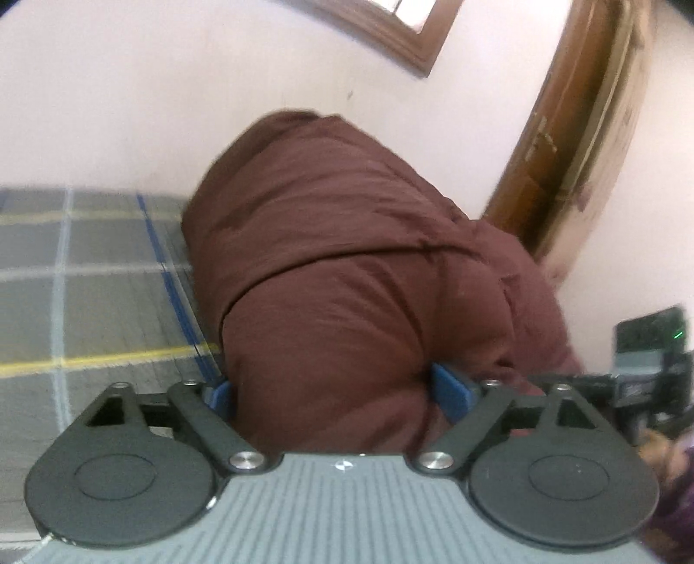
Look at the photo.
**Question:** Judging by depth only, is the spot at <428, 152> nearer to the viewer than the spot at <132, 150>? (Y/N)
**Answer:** N

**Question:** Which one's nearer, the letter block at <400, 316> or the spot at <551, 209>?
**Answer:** not in frame

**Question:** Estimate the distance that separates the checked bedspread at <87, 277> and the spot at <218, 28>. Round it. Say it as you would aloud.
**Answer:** thirty-five centimetres

